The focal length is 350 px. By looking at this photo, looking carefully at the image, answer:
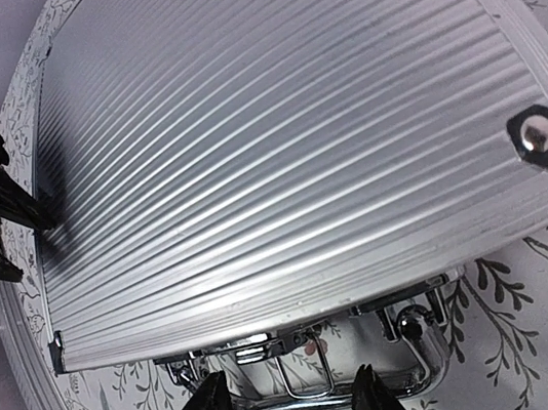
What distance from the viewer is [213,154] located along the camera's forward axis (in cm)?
8.4

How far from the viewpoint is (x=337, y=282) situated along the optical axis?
63 mm

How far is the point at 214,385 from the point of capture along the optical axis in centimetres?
8.1

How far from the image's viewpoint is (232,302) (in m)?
0.076

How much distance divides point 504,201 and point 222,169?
0.060 m

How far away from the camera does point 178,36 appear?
0.324ft

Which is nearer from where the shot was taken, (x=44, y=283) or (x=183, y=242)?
(x=183, y=242)

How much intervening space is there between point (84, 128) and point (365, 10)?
0.114 metres

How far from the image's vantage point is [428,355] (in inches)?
3.48

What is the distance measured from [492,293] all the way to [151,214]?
0.109m

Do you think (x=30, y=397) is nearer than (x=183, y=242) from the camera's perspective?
No

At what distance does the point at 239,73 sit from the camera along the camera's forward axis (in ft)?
0.270

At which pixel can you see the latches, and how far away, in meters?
(259, 349), 0.097 meters

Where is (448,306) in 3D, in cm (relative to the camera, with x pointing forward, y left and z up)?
(10.5, -5.9, -3.4)

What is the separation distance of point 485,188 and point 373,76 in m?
0.030

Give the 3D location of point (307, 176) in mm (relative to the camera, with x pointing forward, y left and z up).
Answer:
(69, -7, 6)

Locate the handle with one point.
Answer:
[418, 369]

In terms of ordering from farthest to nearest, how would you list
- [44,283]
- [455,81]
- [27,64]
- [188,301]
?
[27,64] → [44,283] → [188,301] → [455,81]

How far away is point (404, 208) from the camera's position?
0.058 meters
